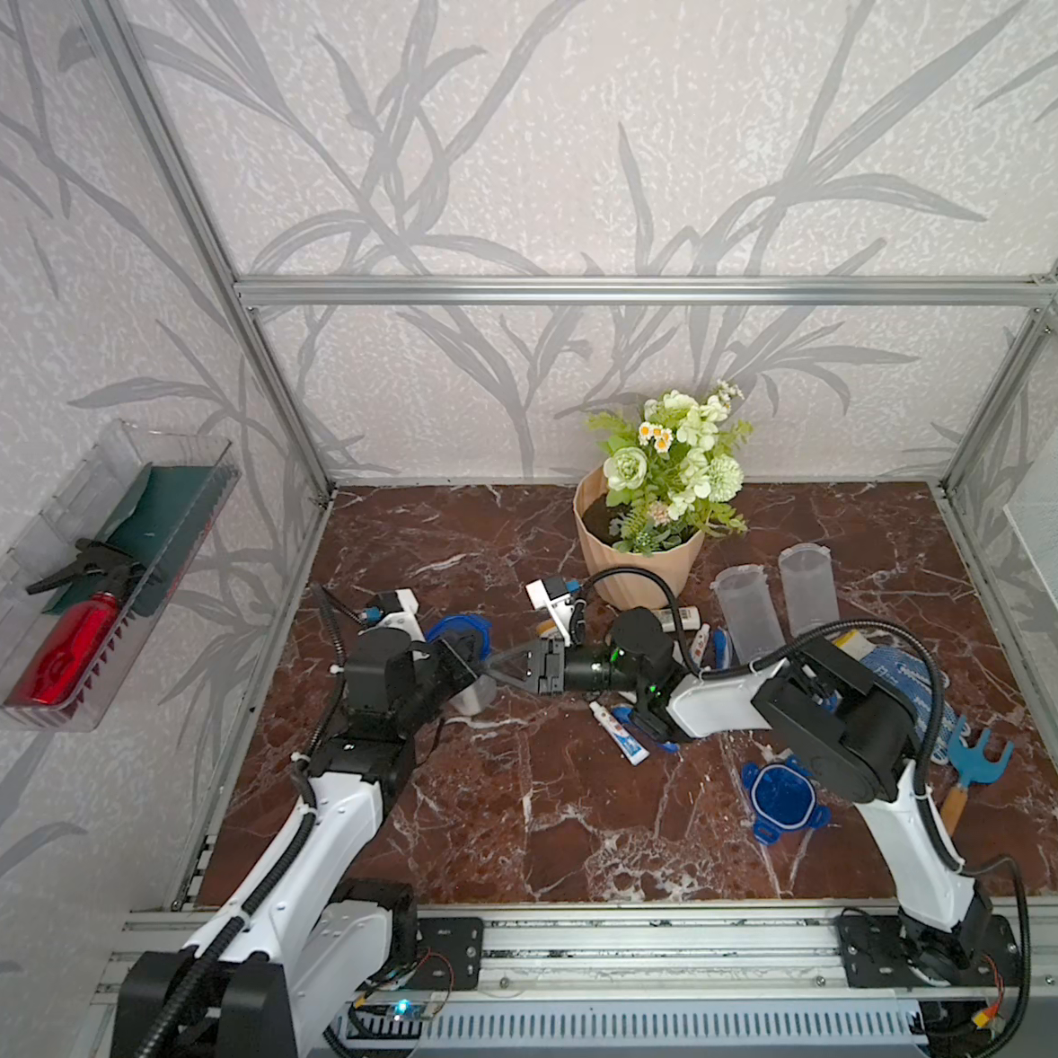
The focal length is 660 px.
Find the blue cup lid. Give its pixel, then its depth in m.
(783, 795), 0.865 m
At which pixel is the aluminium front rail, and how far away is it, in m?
(512, 956), 0.761 m
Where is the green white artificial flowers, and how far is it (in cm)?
(670, 477), 85.9 cm
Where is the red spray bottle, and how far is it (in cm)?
(64, 665), 59.0 cm
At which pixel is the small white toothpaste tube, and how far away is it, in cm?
(638, 755), 90.0 cm
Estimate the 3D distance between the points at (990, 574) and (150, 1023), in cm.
123.6
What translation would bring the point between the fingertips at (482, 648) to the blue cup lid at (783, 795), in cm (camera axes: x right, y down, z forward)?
39.1, 19.5, 1.4
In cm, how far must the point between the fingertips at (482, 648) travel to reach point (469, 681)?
11.0
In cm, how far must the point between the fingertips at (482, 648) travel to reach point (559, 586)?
13.4
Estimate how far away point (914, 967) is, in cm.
72.9
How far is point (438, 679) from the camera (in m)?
0.734
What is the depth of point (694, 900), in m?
0.791
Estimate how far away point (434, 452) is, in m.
1.222
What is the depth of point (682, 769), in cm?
89.1
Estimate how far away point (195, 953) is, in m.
0.422
